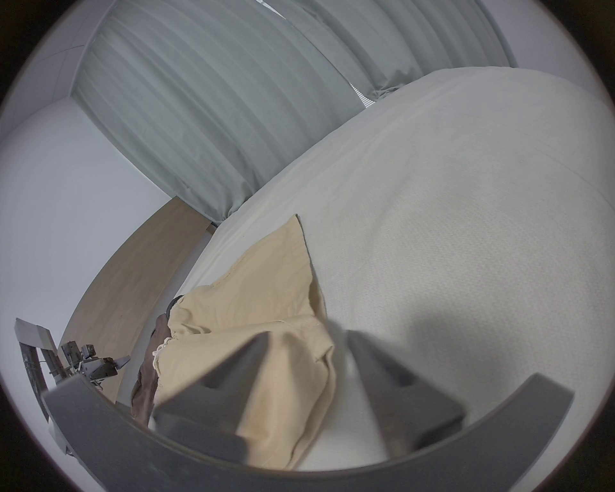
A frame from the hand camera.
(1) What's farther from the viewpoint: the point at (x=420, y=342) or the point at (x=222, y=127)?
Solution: That's the point at (x=222, y=127).
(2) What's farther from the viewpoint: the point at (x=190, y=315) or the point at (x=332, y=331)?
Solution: That's the point at (x=190, y=315).
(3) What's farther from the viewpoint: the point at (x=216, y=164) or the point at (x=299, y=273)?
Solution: That's the point at (x=216, y=164).
